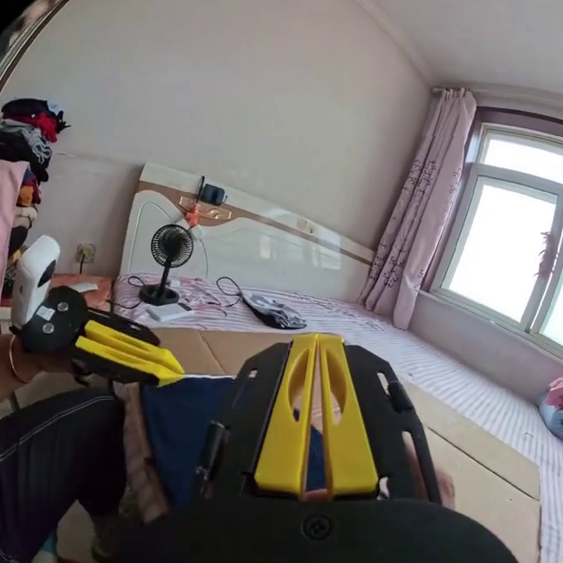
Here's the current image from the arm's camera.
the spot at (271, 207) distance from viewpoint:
2265 mm
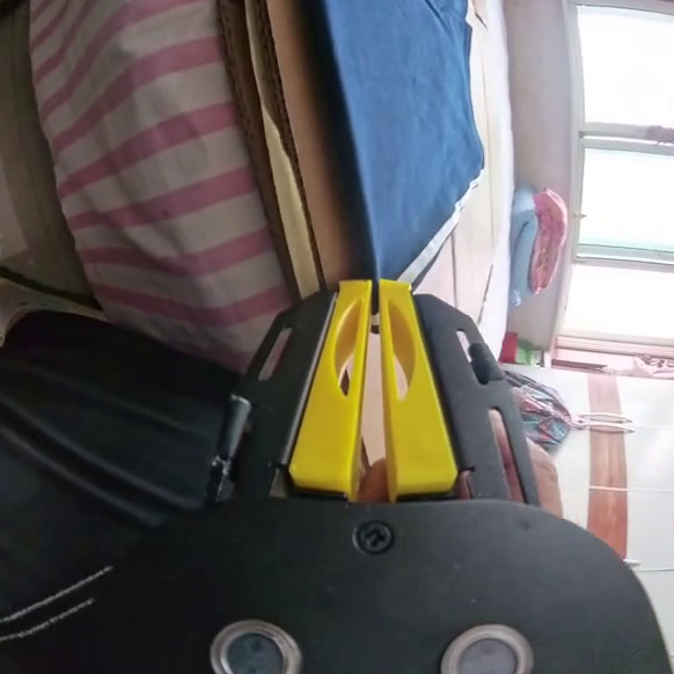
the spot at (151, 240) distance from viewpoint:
249 mm
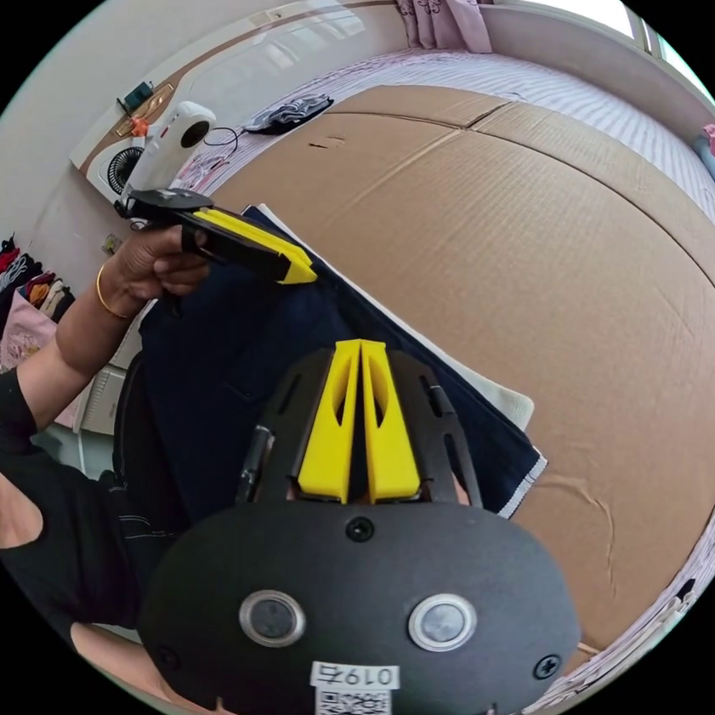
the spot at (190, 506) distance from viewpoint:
294 mm
